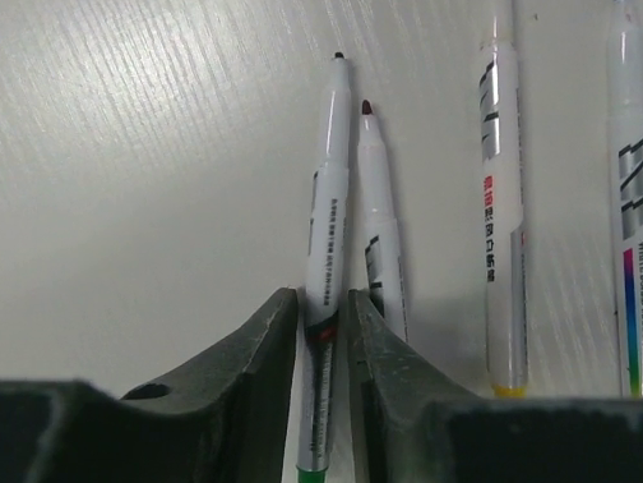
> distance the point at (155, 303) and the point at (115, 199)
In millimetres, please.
34 millimetres
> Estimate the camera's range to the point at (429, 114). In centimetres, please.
13.6 centimetres
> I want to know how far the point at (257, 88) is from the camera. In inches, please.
5.6 inches
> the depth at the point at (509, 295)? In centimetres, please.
13.7 centimetres
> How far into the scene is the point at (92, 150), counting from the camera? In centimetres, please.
15.1 centimetres
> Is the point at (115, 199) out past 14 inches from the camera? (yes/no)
No
